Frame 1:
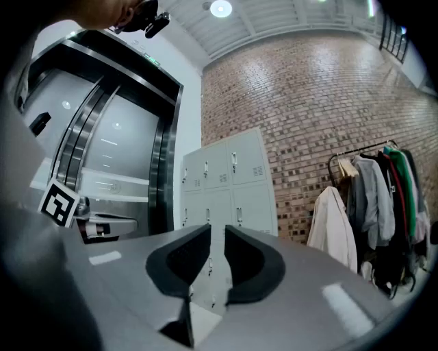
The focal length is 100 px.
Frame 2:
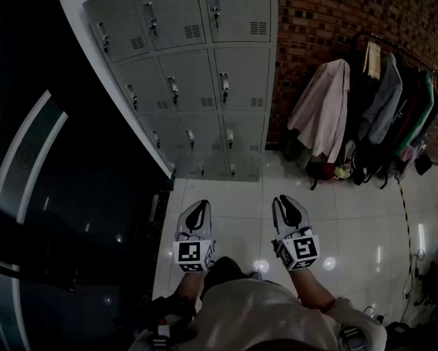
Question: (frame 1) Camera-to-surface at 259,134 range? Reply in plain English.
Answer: The camera is separated from the surface at 259,134 by 73.7 centimetres.

